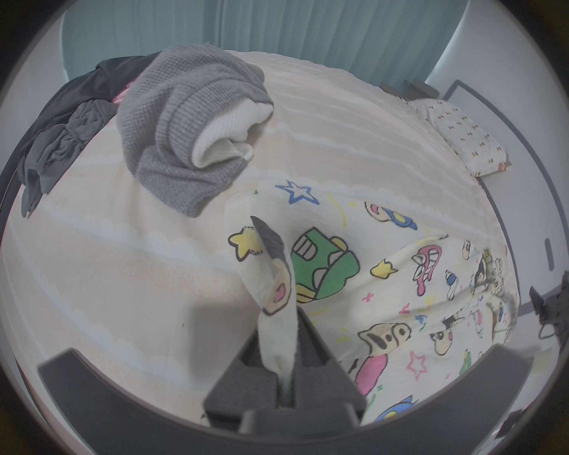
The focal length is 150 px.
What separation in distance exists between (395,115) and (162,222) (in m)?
0.641

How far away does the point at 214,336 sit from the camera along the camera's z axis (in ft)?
0.232

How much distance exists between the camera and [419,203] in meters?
0.152

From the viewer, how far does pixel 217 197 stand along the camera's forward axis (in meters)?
0.112

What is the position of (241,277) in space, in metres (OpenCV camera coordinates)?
(-0.026, 0.030, 0.089)

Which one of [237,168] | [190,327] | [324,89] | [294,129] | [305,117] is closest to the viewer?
[190,327]

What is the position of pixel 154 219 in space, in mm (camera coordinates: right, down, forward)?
(-95, -6, 93)

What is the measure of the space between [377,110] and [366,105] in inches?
1.21

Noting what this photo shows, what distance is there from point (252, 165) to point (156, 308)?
0.130 meters

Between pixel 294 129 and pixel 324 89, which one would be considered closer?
pixel 294 129

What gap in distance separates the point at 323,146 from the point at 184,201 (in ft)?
0.495

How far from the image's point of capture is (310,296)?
8.0 cm

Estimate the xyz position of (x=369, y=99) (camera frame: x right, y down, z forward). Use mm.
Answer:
(293, -435, 381)

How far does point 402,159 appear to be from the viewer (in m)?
0.197

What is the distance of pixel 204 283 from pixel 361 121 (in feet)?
1.095

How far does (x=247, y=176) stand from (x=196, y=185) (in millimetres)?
42

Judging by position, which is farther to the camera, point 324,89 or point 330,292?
point 324,89

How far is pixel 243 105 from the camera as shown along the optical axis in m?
0.100

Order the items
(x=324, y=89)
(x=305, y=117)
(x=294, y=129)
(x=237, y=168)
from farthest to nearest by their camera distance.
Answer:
(x=324, y=89) > (x=305, y=117) > (x=294, y=129) > (x=237, y=168)

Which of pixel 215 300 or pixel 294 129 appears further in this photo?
pixel 294 129

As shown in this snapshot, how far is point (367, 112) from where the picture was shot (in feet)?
0.882

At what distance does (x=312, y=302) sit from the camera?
0.261 feet

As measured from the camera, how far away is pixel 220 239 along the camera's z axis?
98mm
